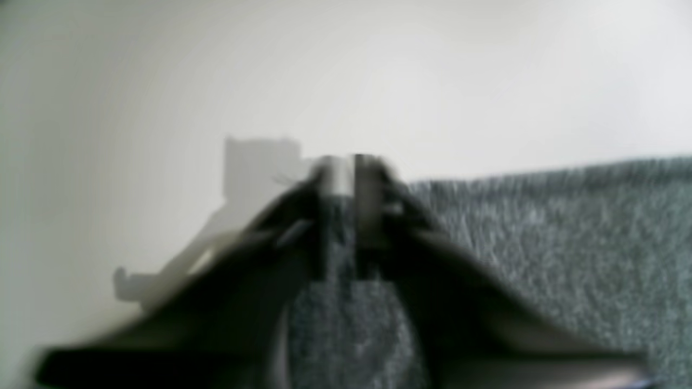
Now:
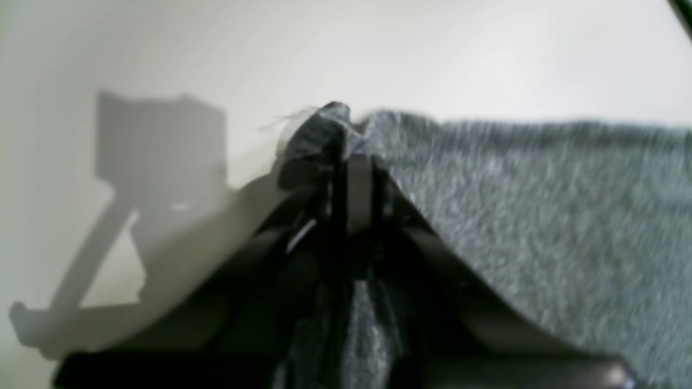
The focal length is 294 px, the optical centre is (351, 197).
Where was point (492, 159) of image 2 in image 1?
[532, 210]
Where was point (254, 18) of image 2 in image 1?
[309, 111]
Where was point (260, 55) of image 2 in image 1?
[315, 140]
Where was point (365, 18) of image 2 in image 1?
[399, 93]
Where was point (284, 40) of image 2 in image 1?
[333, 124]
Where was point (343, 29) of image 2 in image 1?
[381, 106]
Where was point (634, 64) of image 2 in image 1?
out of view
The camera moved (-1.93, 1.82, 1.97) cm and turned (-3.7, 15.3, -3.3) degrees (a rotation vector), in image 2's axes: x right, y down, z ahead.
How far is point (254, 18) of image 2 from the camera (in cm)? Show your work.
Same point in image 1: (309, 111)
Lens distortion: small
Corrected for the turn = (309, 111) rotated by (3.7, -15.3, 3.3) degrees = (228, 77)
Disparity in y = 77 − 18 = 59 px
Pixels from centre = 77 − 197 = -120 px
Depth = (focal length × move down − pixels from centre × move ahead) / disparity = (294 × 1.82 − (-120) × 1.97) / 59 = (535.08 − (-236.4)) / 59 = 771.48 / 59 = 13.1 cm
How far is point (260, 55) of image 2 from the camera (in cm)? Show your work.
Same point in image 1: (315, 140)
Lens distortion: small
Corrected for the turn = (315, 140) rotated by (3.7, -15.3, 3.3) degrees = (234, 110)
Disparity in y = 110 − 55 = 55 px
Pixels from centre = 110 − 197 = -87 px
Depth = (focal length × move down − pixels from centre × move ahead) / disparity = (294 × 1.82 − (-87) × 1.97) / 55 = (535.08 − (-171.39)) / 55 = 706.47 / 55 = 12.8 cm
